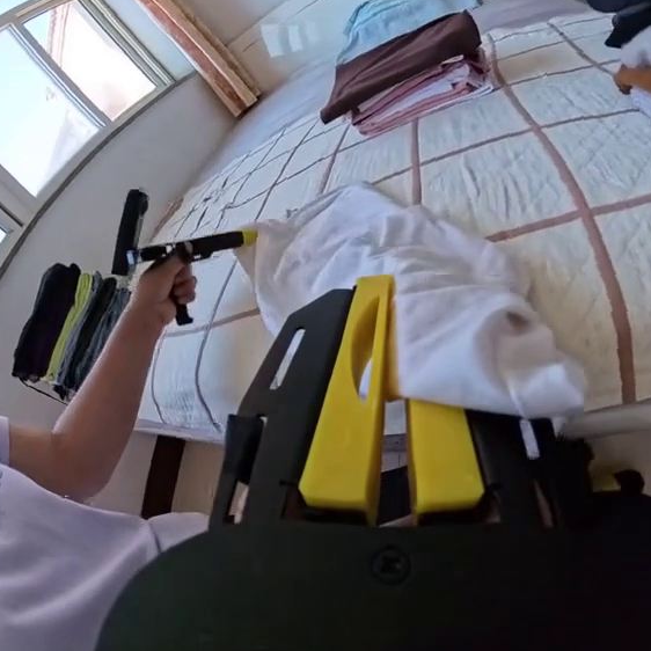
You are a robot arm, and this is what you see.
Find the real distance, not the image one, between point column 386, row 134 and point column 550, row 218. Answer in centimetres.
Answer:
approx. 42.6 centimeters
What is the distance between the camera and point column 256, row 148 (centimetres)?
Answer:
approx. 114.6 centimeters
Point column 298, row 165 and point column 421, row 65: distance (centimetres)?
Answer:
approx. 38.0 centimeters
What's the additional depth of point column 298, row 165 compared with point column 343, row 178 (centimetres)?
Answer:
approx. 19.1 centimeters
